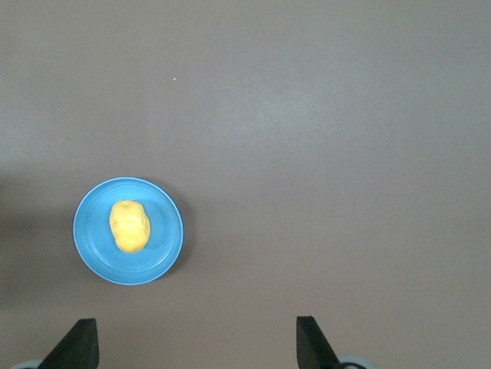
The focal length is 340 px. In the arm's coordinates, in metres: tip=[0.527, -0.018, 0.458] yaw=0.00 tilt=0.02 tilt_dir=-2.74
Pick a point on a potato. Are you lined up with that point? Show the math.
Potato: pixel (128, 226)
Spot straight below the gripper: (216, 201)
Gap right in the picture: about -0.150 m
Gap up in the picture: about -0.035 m
Picture right, in the arm's axes = (cos(yaw), sin(yaw)) = (cos(0.00), sin(0.00)) = (1.000, 0.000)
Picture up, in the arm's axes = (-sin(yaw), cos(yaw)) = (0.000, 1.000)
Move = gap right * picture right + gap up * picture up = -0.150 * (1.000, 0.000) + (-0.035) * (0.000, 1.000) = (-0.150, -0.035) m
Goal = tip + move = (0.527, -0.018) + (-0.150, -0.035) = (0.377, -0.053) m
Distance to move = sqrt((-0.150)^2 + (-0.035)^2) = 0.154 m
Lined up (within 0.02 m)? 0.154 >= 0.02, so no
